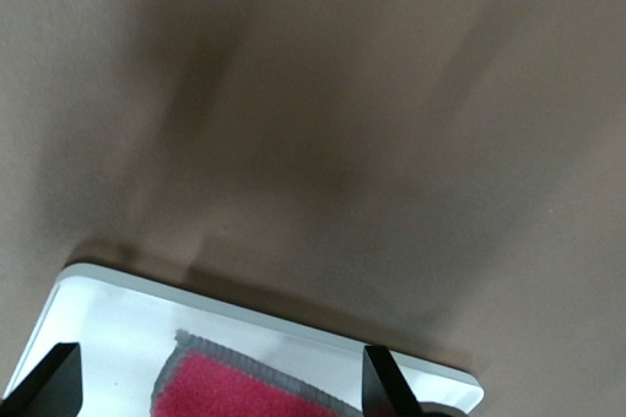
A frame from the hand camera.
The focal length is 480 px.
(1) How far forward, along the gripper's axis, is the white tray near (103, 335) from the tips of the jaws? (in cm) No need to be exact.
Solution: 4 cm
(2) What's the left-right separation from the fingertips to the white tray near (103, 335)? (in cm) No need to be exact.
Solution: Left 6 cm
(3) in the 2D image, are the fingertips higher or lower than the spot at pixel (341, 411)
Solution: Higher
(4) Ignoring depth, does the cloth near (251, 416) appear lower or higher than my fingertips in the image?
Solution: Lower
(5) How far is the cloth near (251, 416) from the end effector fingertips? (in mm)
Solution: 21 mm
